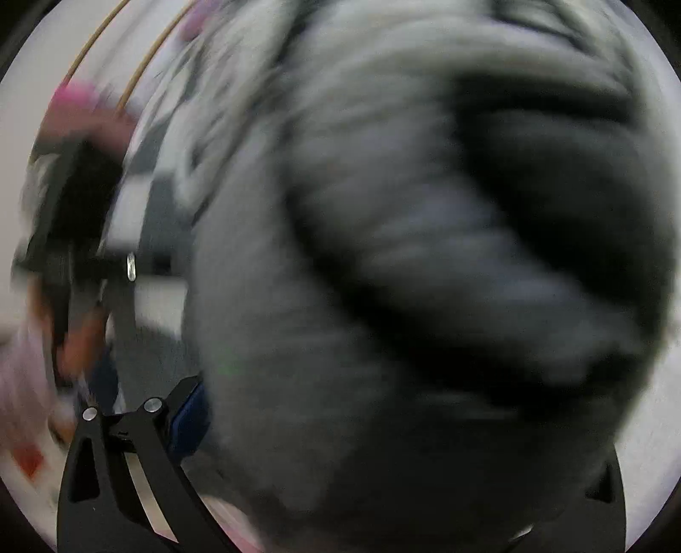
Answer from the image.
Please compute the straight-line distance between point (x=476, y=287) and point (x=424, y=208).
Options: 2.2 centimeters | 20.1 centimeters | 9.6 centimeters | 4.6 centimeters
4.6 centimeters
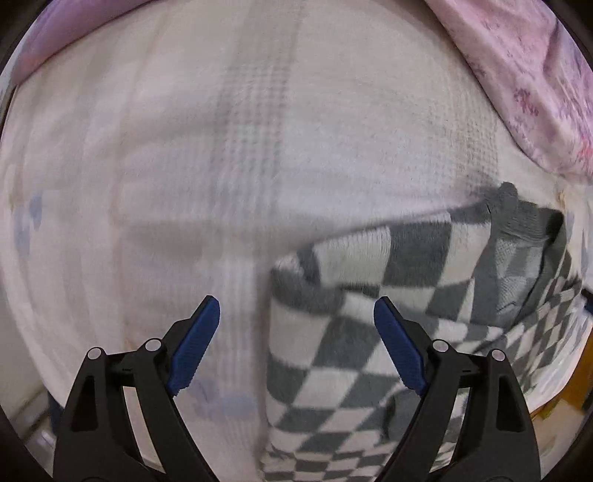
Please compute the straight-line distance between point (x=307, y=151) and point (x=457, y=94).
Options: 61.8 centimeters | 33.4 centimeters | 18.1 centimeters
18.1 centimeters
